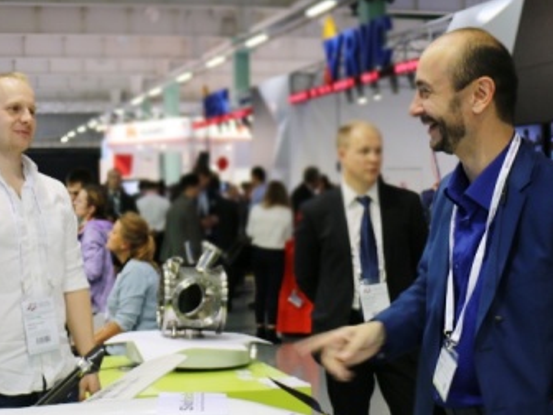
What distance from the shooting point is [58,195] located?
2.79m

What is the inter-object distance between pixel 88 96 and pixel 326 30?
1708 cm

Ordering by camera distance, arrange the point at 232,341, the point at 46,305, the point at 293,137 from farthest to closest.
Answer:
the point at 293,137 → the point at 232,341 → the point at 46,305

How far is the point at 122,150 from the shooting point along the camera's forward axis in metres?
23.3

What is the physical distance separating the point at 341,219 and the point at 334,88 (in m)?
11.5

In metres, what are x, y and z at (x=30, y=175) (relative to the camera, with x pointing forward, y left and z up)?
(2.73, 0.64, 0.08)

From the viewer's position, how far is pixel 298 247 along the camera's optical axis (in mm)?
4010

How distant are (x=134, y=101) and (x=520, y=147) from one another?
2912cm

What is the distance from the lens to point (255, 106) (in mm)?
19686

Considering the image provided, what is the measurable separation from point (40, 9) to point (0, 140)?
56.5 feet

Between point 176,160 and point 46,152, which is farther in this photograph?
point 176,160

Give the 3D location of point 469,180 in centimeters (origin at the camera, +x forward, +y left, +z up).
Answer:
(213, -38, 5)

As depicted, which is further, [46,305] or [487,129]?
[46,305]

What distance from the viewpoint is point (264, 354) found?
8.83m

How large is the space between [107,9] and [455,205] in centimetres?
1820

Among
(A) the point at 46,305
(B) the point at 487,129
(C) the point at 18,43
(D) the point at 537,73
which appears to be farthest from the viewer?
(C) the point at 18,43

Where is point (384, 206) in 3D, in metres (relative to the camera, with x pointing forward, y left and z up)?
(3.92, -0.39, 0.00)

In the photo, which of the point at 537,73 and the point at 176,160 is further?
the point at 176,160

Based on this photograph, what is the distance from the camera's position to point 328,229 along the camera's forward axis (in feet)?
13.0

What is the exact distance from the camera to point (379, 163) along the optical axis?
12.8 ft

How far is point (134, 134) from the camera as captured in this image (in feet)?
75.9

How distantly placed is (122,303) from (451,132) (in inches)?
116

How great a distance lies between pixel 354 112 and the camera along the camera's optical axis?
15.7 meters
